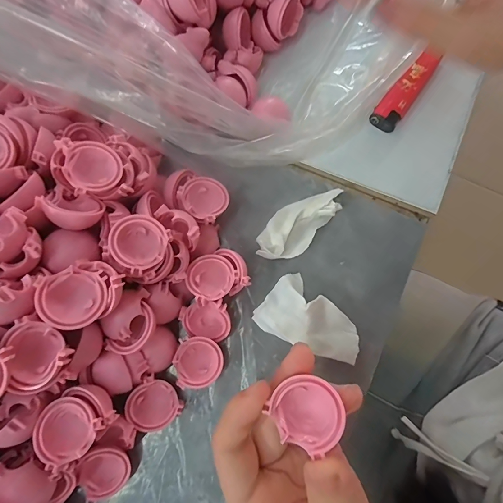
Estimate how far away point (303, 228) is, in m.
0.210
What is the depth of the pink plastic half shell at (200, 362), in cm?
19.7
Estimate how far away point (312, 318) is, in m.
0.196
